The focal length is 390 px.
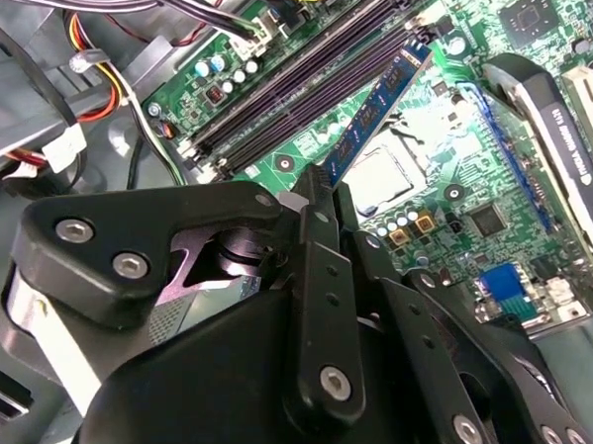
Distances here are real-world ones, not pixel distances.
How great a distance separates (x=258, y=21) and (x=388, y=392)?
0.553 feet

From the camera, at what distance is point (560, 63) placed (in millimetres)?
197

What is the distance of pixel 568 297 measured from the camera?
244 mm

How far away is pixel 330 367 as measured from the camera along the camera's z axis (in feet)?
0.222

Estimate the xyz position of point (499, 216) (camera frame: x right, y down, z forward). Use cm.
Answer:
(12.7, -0.4, 24.6)

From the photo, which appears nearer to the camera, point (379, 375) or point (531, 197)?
point (379, 375)

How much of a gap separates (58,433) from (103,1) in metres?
0.196

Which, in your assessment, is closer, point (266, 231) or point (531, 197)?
point (266, 231)

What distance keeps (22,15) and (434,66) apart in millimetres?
200

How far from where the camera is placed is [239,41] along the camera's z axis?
7.14 inches

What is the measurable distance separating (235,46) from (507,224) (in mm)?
196

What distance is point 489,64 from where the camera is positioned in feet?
0.565

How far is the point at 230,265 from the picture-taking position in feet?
0.374

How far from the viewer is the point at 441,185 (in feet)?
0.793

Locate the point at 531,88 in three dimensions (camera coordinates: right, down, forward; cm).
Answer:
(8.6, -4.9, 14.3)

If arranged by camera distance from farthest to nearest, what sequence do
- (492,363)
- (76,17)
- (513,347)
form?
(513,347) > (76,17) > (492,363)

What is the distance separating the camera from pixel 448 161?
0.233 m

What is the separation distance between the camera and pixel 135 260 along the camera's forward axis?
7.5 cm

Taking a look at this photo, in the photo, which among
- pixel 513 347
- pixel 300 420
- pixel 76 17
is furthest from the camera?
pixel 513 347

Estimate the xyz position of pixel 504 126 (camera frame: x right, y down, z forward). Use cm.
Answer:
(9.9, -4.6, 18.6)

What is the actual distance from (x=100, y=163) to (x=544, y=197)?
27.5 cm

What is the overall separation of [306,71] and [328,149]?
1.90 inches

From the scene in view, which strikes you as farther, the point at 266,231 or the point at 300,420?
the point at 266,231
